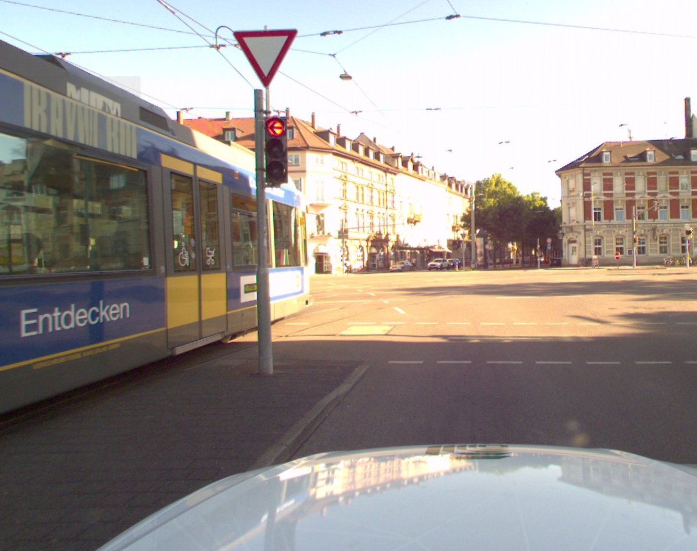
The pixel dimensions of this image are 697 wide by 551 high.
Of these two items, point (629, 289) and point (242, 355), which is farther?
point (629, 289)

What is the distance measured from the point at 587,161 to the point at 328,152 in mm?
29938

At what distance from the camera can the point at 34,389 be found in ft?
16.0

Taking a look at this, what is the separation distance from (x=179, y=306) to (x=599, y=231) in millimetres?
54590

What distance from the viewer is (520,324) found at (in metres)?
10.2

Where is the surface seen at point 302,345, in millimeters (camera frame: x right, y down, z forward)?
(-643, 1100, 8605)

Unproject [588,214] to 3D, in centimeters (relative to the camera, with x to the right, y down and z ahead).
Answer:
(2706, -677, 5255)

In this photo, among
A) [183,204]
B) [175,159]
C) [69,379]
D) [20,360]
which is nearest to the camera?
[20,360]

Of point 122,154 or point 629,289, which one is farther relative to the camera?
point 629,289

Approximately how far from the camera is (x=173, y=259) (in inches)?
269

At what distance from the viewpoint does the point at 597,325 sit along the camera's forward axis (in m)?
9.56

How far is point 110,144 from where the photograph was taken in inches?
230

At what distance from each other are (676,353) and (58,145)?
25.7ft

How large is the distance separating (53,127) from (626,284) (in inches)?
819

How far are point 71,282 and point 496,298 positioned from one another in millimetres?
12520

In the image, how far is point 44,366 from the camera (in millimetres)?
5057

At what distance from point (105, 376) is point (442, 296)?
12885 millimetres

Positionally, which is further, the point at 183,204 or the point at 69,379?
the point at 183,204

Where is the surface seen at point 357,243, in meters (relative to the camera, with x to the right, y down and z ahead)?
(1.71, -4.04, 66.59)

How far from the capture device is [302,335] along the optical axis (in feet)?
31.6

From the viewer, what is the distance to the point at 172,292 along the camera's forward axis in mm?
6823

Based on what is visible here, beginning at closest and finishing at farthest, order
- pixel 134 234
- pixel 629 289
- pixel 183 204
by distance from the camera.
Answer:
pixel 134 234
pixel 183 204
pixel 629 289

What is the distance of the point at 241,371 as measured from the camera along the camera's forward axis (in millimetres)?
6907
